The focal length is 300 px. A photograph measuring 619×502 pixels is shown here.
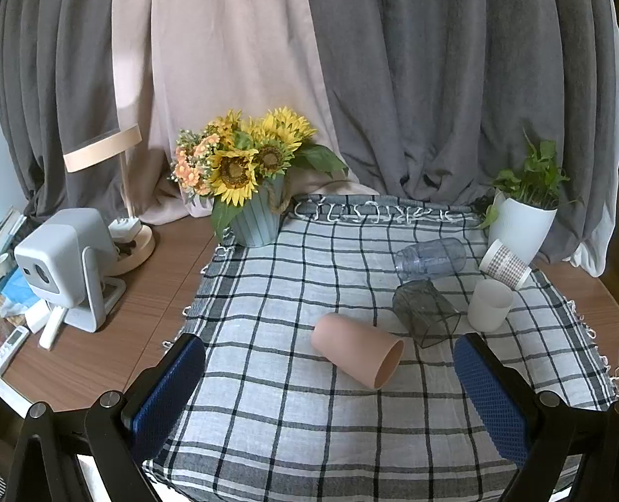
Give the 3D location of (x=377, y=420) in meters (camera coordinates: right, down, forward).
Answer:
(0.080, 0.205, 0.319)

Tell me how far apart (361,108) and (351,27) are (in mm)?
178

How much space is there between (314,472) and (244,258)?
1.393 feet

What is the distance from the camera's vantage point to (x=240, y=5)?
457mm

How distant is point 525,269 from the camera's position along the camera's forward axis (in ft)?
1.492

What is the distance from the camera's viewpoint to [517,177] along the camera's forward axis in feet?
1.513

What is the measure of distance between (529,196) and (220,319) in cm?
61.2

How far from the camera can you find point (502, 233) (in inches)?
20.13

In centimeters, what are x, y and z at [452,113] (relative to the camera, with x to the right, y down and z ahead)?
(28.5, -27.9, 51.6)

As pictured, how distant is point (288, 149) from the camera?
496mm

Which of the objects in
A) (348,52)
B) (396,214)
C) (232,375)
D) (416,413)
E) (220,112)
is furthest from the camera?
(396,214)

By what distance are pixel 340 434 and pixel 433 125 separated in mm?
603

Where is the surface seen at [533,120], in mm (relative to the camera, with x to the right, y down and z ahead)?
(463, -274, 459)

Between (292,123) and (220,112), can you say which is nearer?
(292,123)

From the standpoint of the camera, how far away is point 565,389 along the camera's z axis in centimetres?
29.2

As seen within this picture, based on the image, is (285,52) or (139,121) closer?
(285,52)

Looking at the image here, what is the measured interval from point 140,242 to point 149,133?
0.291 m

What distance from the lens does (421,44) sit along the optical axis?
1.540 ft

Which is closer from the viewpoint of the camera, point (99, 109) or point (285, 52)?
point (285, 52)

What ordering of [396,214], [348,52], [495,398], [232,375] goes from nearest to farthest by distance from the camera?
1. [495,398]
2. [232,375]
3. [348,52]
4. [396,214]

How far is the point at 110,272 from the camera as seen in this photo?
545 millimetres

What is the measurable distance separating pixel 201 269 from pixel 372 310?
0.344 meters

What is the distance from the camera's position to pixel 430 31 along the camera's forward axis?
0.467m
